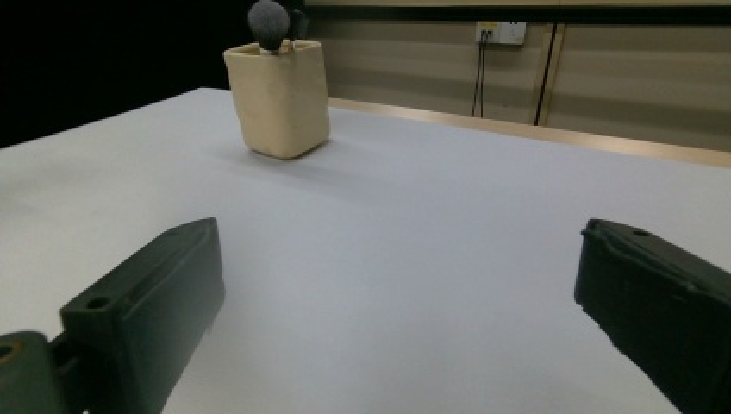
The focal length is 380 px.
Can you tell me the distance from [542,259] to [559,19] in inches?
36.92

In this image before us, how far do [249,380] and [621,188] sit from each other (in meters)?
0.33

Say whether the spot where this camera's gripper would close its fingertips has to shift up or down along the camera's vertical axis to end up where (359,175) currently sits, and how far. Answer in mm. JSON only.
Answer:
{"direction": "up", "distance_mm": 37}

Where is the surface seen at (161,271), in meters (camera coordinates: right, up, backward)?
(-0.037, -0.012, -0.068)

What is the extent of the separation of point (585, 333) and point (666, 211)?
0.16 m

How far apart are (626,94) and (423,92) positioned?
73.8cm

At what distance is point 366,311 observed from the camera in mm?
221

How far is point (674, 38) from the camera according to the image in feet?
3.77

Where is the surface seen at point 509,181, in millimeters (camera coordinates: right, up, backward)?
(132, 22, -341)

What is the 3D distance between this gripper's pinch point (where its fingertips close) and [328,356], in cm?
11.5

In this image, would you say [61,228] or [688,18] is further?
[688,18]

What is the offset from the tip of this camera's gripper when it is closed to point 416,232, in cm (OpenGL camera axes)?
(3.0, -1.3, -17.3)

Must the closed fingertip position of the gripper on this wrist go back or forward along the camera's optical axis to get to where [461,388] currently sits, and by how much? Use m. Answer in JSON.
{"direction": "forward", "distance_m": 0.065}

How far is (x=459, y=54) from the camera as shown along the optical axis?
146.2cm

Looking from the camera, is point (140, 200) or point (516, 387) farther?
point (140, 200)

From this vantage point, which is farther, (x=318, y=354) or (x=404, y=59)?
(x=404, y=59)

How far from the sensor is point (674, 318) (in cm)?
6.5

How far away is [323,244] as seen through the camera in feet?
0.92

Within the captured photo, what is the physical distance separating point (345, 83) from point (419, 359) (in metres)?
1.73

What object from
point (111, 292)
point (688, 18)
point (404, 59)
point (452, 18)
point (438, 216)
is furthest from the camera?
point (404, 59)

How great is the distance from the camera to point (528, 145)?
40.6 cm

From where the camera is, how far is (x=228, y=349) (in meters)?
0.20

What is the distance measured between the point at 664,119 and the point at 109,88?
168.6 centimetres

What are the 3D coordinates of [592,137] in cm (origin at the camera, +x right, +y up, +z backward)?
(28.4, 8.6, -46.5)

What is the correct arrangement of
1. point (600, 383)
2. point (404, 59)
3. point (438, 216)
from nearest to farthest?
point (600, 383) → point (438, 216) → point (404, 59)

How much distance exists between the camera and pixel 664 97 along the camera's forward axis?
1.23 meters

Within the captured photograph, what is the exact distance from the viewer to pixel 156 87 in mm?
1021
